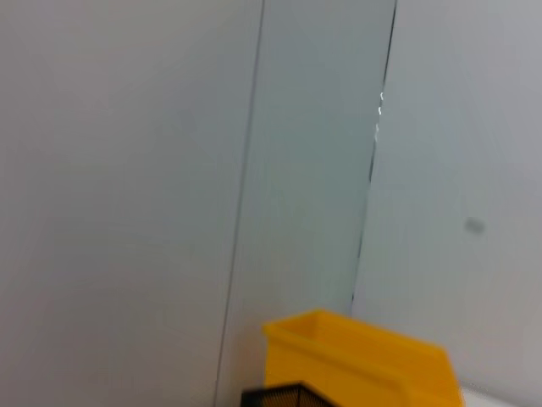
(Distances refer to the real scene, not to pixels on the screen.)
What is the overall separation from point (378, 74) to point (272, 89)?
0.339 m

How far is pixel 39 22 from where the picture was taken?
0.408 metres

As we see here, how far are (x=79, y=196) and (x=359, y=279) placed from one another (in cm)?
64.3

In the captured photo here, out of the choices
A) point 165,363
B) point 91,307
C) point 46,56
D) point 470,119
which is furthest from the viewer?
point 470,119

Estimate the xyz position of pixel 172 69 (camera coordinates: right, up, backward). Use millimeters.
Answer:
(-94, 139, -526)

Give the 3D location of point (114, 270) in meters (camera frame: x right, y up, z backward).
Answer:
(-0.147, -0.063, -0.507)

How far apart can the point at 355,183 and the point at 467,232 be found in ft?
0.672

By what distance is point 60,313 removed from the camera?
46.8cm

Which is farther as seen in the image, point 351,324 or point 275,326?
point 351,324

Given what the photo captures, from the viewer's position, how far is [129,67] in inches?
19.04

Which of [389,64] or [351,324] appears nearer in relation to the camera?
[351,324]

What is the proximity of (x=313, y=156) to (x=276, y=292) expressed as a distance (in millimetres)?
212

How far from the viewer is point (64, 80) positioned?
434mm

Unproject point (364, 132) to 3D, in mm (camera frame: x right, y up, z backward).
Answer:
(177, 130, -920)

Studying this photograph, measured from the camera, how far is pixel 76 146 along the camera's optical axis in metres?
0.454

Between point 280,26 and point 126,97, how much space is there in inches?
10.46

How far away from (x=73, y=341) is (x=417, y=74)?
0.727 m

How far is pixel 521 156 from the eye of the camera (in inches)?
32.66

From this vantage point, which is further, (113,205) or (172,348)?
(172,348)

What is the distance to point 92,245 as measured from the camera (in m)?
0.483

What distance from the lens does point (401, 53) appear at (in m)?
0.942

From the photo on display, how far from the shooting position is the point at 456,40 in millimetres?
887

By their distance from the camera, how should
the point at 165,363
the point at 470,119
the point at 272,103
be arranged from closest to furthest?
the point at 165,363, the point at 272,103, the point at 470,119
